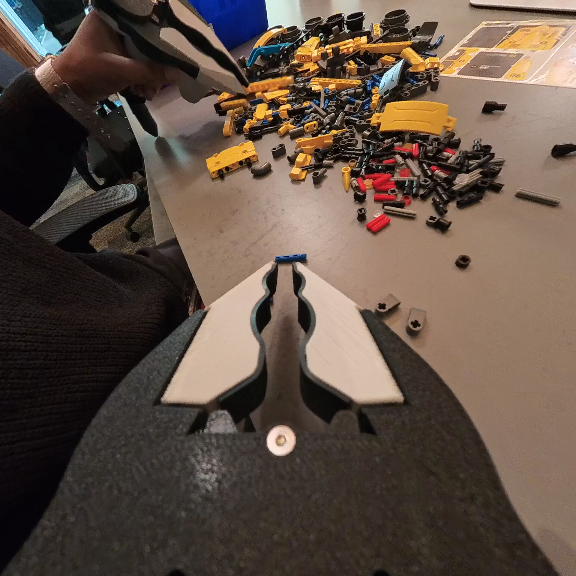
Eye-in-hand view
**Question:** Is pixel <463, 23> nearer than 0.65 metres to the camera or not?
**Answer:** yes

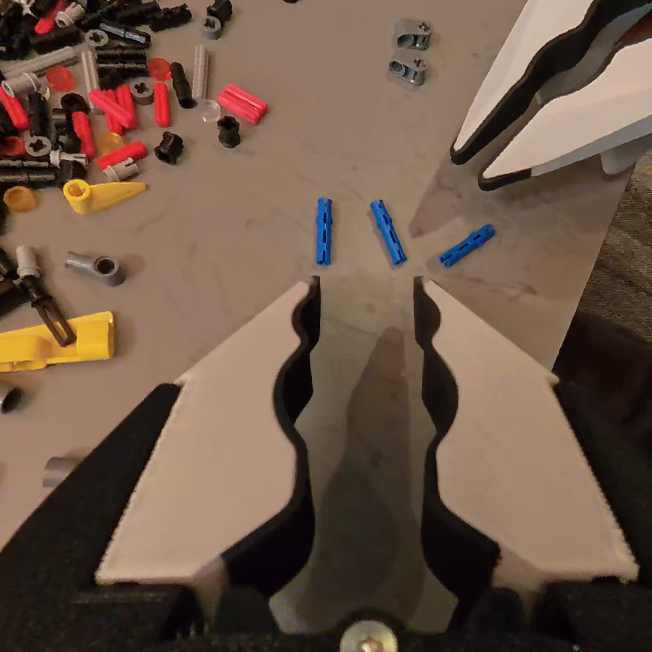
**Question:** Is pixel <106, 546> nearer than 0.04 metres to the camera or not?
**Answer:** no

